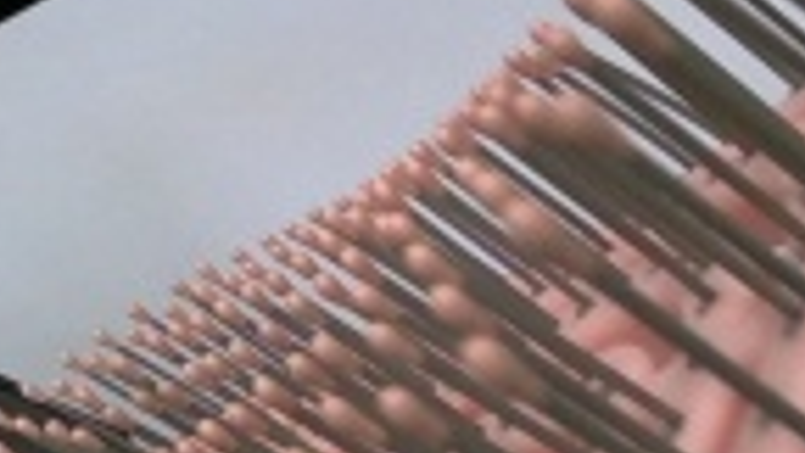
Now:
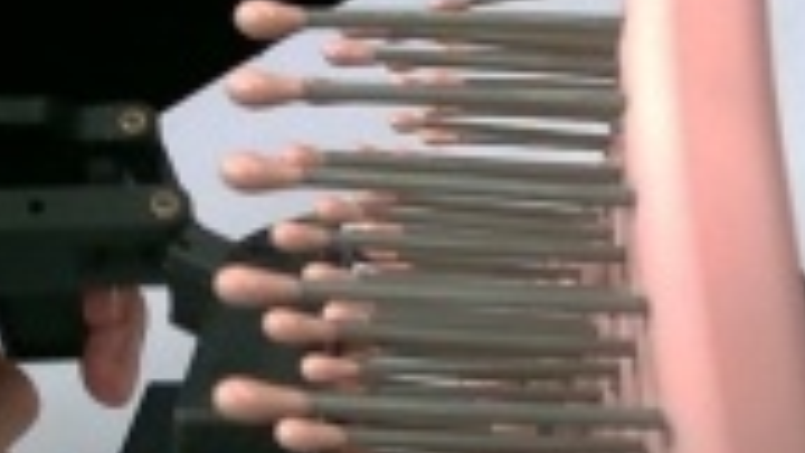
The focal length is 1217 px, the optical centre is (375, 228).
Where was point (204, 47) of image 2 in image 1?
out of view
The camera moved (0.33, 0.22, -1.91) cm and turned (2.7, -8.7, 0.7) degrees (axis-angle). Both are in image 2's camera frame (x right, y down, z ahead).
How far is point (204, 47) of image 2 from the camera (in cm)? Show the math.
Same point in image 1: out of view, so can't triangulate
Depth ≈ 109.7 cm
